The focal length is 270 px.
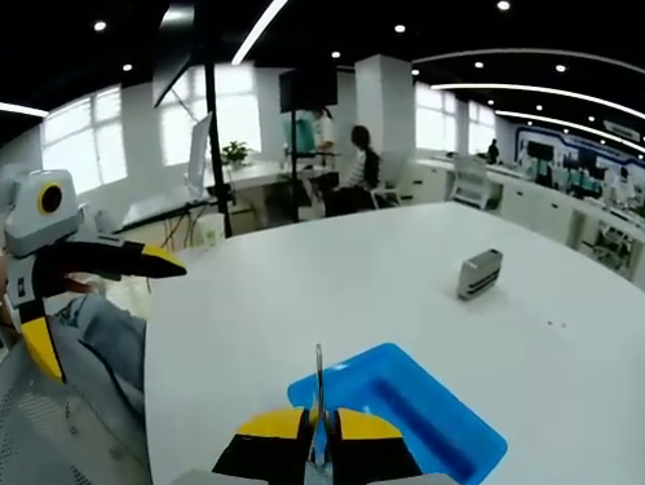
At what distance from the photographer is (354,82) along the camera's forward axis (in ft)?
14.294

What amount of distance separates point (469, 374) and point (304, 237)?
52.1 centimetres

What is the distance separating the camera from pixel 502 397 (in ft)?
0.740

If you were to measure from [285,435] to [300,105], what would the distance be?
1964mm

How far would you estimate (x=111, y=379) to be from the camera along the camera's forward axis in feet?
0.685

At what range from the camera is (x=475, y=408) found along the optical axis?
0.221 metres

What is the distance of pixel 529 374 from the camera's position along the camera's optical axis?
0.248 metres

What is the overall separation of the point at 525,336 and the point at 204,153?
0.828m

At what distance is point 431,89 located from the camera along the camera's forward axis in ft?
15.426

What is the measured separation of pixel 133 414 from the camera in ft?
0.670

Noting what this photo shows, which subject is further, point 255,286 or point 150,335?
point 255,286

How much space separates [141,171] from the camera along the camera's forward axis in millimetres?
3388

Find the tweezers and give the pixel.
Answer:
(319,383)

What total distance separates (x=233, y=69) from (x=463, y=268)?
14.931ft

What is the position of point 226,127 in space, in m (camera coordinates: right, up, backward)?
(-1.464, 1.838, -3.829)

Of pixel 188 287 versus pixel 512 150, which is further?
pixel 512 150

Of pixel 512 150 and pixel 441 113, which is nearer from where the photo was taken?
pixel 441 113

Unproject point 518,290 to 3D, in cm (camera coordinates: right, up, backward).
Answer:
(39.3, -8.1, -43.7)
